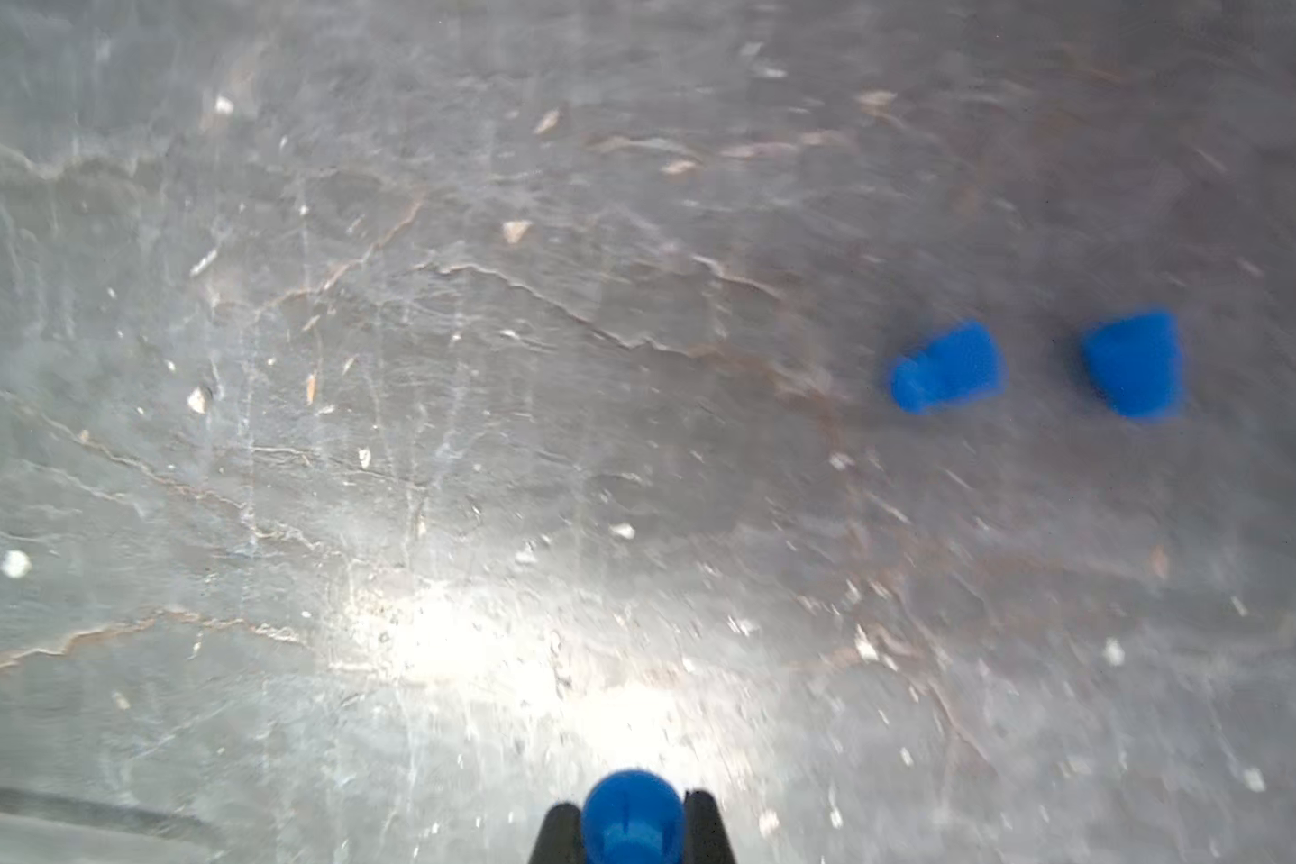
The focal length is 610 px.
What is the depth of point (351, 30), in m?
0.14
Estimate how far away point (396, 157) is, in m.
0.15
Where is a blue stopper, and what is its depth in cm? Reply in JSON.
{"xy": [651, 844], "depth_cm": 8.2}
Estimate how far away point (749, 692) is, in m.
0.17
